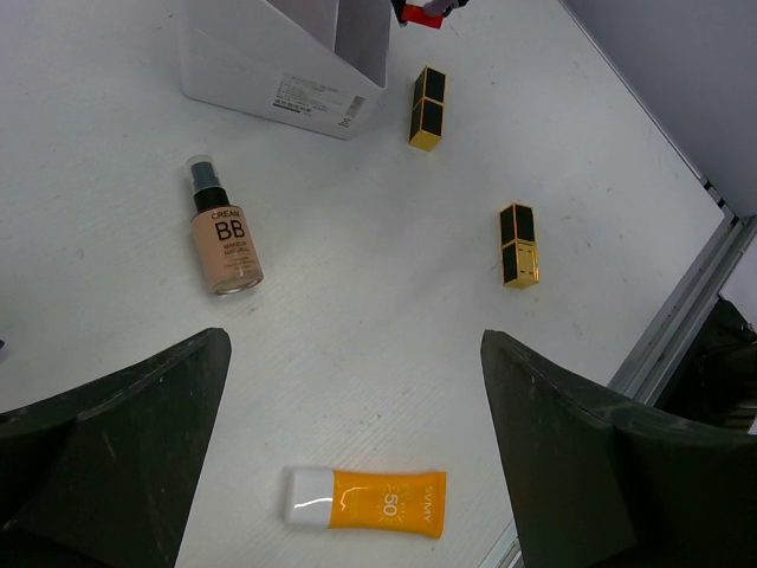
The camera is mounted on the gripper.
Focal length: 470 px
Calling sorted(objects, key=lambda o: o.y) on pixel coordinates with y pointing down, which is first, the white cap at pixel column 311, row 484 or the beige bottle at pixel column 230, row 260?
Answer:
The beige bottle.
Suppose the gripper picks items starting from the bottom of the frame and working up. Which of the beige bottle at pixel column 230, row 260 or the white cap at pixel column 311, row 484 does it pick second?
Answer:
The beige bottle.
